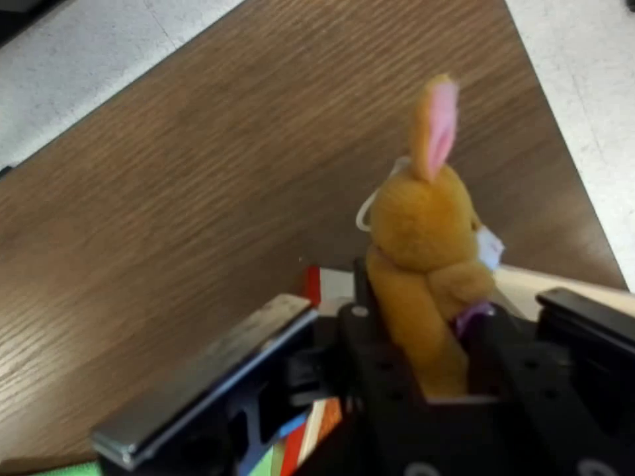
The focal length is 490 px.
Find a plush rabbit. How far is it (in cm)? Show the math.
Location: (428, 272)
Edge pixels: (366, 259), (483, 226)
Size in pixels = √((483 - 366)² + (259 - 226)²) = 122 px
Physical size ≈ 3.5 cm
Distance from the camera = focal length · physical size / size in pixels = 490 · 3.5 / 122 = 14.1 cm
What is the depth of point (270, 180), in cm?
25.1
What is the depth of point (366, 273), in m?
0.154
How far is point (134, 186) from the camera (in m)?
0.246
